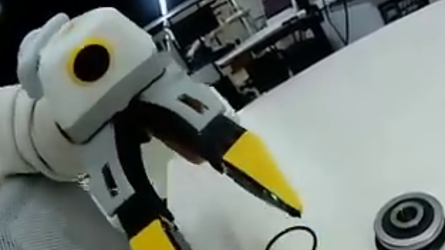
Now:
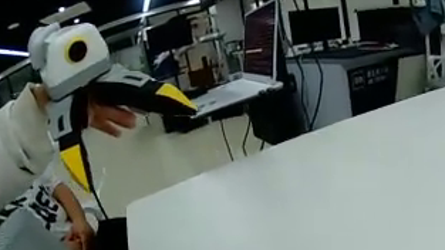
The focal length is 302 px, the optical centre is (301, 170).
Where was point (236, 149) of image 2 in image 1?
hidden
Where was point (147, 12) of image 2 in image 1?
[167, 14]
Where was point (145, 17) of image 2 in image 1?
[167, 20]
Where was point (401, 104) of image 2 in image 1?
[435, 5]
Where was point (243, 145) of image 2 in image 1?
hidden
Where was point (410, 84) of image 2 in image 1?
hidden
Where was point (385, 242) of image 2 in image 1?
[442, 102]
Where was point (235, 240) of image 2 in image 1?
[273, 149]
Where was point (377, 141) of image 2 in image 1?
[414, 34]
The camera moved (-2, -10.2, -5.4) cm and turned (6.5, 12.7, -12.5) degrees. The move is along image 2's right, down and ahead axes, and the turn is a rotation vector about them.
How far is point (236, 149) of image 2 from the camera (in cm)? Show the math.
Same point in image 1: hidden, so can't triangulate
Depth ≈ 281.3 cm
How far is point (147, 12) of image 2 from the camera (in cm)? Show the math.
Same point in image 1: (167, 14)
Lens distortion: too large to triangulate
Depth ≈ 472.5 cm
